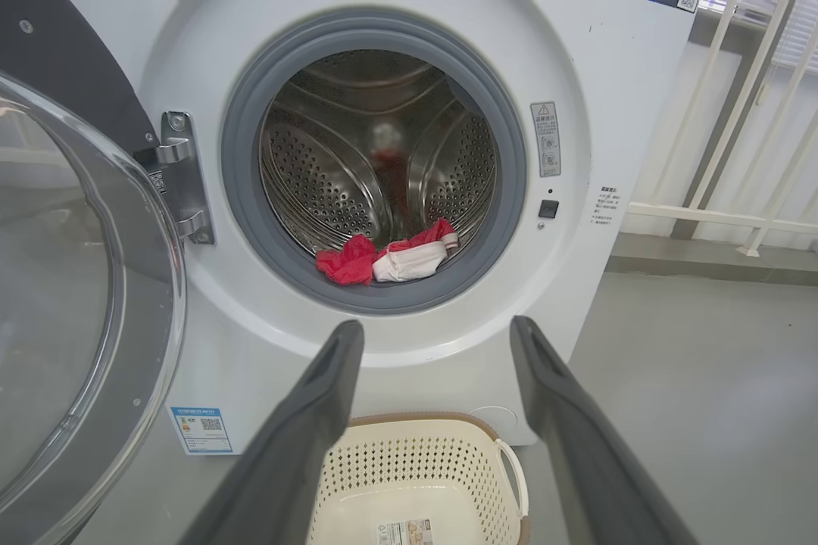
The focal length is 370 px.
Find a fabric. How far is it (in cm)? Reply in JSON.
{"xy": [345, 266], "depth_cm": 50.5}
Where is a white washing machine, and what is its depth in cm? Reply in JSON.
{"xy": [355, 118], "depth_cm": 69.8}
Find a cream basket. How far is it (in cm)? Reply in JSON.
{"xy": [413, 464], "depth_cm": 57.2}
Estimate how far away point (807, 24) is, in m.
1.089
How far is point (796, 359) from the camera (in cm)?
98.1
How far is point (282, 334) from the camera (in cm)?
47.7
